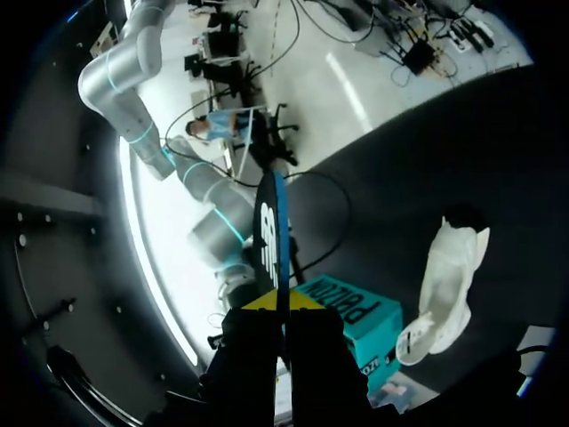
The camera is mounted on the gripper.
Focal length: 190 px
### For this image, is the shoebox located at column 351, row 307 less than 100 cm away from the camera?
Yes.

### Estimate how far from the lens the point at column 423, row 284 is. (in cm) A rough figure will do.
21 cm.

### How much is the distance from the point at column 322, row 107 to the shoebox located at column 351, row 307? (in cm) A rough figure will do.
160 cm.

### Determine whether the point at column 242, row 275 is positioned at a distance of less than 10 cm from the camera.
No.

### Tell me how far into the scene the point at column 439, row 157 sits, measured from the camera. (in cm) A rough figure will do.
21 cm.

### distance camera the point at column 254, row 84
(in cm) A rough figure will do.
263 cm.

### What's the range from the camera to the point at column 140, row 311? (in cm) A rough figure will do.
216 cm.

